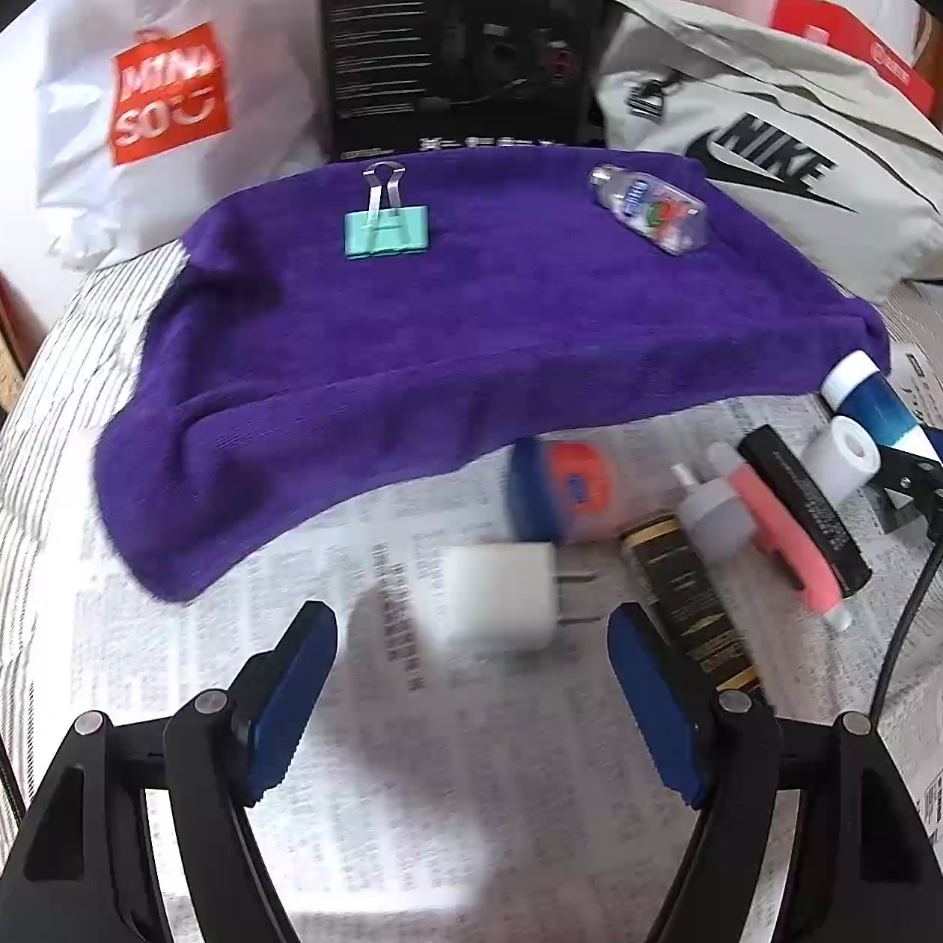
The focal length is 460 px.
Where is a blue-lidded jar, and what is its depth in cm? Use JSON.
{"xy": [560, 491], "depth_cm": 13.3}
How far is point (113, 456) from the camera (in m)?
0.11
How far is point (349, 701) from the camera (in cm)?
11.8
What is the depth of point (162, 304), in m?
0.14
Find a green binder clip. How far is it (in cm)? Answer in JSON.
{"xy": [385, 228], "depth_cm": 21.3}
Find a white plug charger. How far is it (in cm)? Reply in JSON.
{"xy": [501, 596], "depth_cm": 11.4}
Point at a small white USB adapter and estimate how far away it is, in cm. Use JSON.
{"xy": [712, 516], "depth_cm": 13.1}
